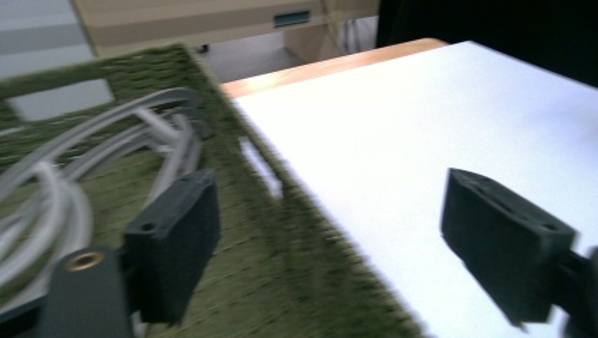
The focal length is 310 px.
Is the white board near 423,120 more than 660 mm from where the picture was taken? Nope
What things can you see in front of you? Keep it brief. Green woven basket, grey cable, white sheet, table, drawers or cabinet
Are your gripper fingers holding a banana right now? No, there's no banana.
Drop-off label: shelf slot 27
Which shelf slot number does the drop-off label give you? The label gives shelf slot 27.
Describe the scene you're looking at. A green woven basket holding a coiled grey cable is on the left, beside a large white surface with a light wooden edge behind it. Beige furniture is in the background, and the dark fingers of the gripper show at the lower left and lower right.
